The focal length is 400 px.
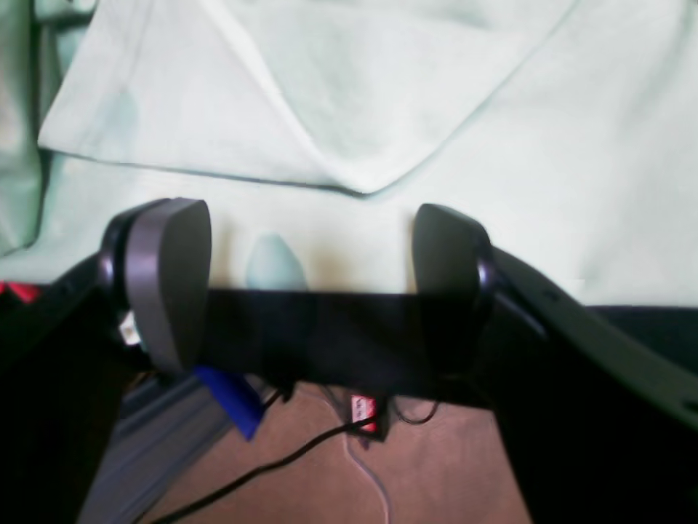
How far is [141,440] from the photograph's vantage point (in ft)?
0.822

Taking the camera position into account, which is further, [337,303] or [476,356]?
[337,303]

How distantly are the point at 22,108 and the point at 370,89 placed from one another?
16.5 cm

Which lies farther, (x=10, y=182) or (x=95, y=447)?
(x=10, y=182)

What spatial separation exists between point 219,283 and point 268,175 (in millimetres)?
50

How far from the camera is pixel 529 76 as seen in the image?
0.387ft

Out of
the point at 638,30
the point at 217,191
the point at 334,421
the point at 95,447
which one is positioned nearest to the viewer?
the point at 95,447

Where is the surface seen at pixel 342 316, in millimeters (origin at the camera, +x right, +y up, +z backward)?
(-3, -20, -148)

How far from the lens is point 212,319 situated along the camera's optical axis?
16.7cm

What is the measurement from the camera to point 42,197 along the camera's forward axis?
0.186 metres

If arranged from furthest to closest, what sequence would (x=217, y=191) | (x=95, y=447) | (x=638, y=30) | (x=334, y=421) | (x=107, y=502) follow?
(x=334, y=421) > (x=107, y=502) > (x=217, y=191) > (x=638, y=30) > (x=95, y=447)

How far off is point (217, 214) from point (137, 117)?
0.180 feet

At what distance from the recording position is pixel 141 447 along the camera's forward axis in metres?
0.252

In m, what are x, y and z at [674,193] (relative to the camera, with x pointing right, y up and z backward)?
(0.085, 0.018, -0.113)

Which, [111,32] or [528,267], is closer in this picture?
[528,267]

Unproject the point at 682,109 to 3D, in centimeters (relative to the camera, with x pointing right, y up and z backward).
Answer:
(8.5, 3.9, -11.0)

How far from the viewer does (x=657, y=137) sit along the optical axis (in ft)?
0.369

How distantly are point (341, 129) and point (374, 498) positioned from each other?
1077mm

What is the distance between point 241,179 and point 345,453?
99.7 centimetres

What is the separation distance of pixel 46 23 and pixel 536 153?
0.689ft

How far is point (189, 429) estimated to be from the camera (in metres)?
0.288

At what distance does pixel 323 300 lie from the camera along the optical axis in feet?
0.487

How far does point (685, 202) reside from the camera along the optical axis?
4.43 inches
